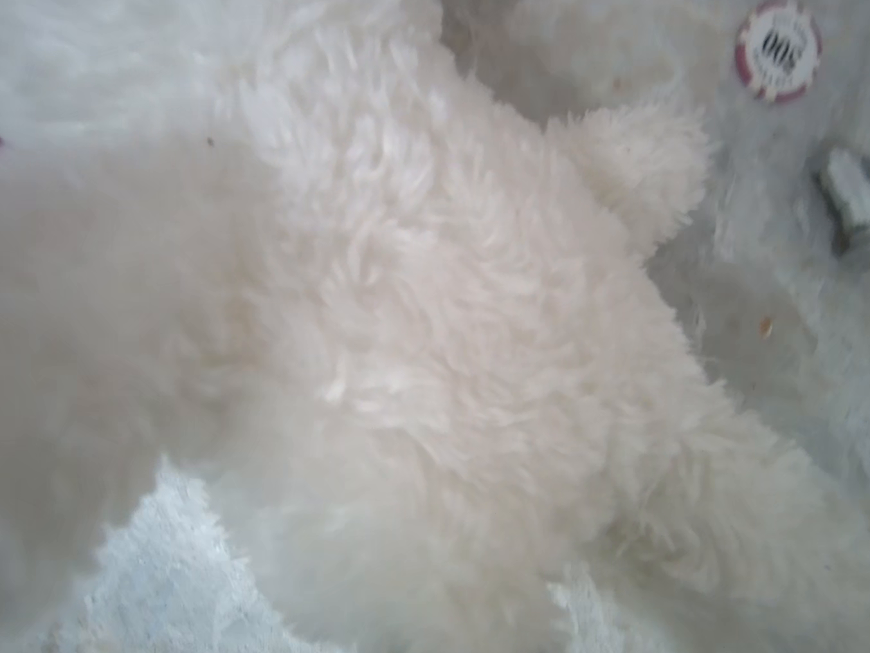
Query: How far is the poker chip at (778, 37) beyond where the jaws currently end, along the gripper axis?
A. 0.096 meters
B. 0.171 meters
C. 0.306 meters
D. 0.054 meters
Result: B
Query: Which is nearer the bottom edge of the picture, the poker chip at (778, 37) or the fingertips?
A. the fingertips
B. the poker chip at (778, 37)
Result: A
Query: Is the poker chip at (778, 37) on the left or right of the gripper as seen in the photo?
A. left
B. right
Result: B
